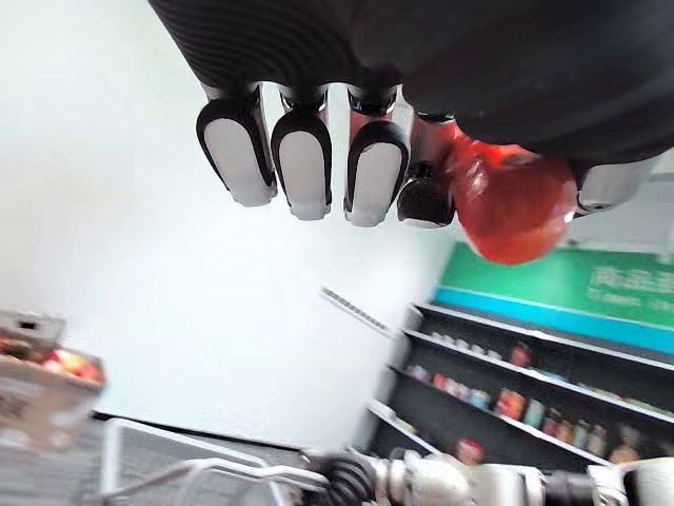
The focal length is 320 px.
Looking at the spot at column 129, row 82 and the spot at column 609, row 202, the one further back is the spot at column 129, row 82.
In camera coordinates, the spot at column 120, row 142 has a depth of 1.44 m.
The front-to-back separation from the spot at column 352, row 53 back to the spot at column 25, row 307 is 1.28 m.
